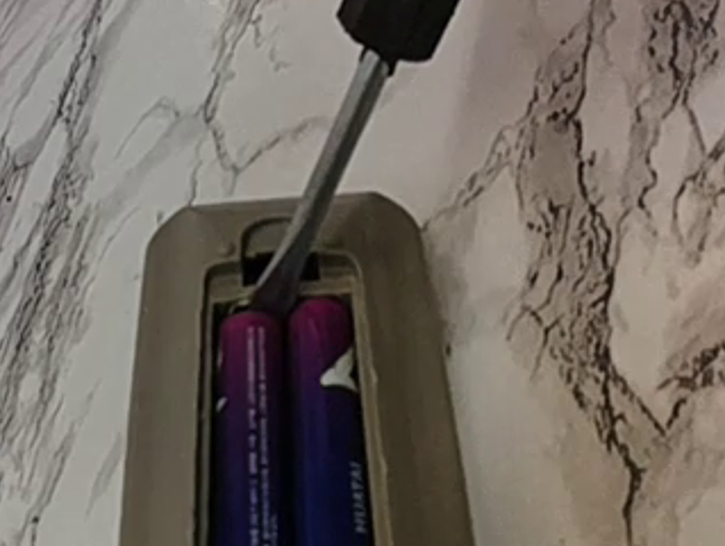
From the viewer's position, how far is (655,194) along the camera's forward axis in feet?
0.397

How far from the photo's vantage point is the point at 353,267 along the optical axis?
0.120 metres

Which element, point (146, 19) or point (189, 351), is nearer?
point (189, 351)

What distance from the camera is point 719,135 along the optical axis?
0.388 ft

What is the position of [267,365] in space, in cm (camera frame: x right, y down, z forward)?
(-1.3, 1.3, 10.8)

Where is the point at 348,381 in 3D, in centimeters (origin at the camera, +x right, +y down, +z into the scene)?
(-0.2, 1.5, 10.7)

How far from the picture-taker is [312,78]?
0.634 ft

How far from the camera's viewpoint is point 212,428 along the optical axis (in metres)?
0.103

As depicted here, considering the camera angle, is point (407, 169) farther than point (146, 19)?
No

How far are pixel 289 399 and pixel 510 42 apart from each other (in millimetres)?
94

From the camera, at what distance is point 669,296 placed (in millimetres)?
112

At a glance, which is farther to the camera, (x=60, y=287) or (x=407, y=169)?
(x=60, y=287)

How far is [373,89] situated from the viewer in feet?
0.322

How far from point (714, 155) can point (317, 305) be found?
0.228ft

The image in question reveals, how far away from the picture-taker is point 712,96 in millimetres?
122

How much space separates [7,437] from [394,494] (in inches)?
6.07

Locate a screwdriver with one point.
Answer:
[342,144]
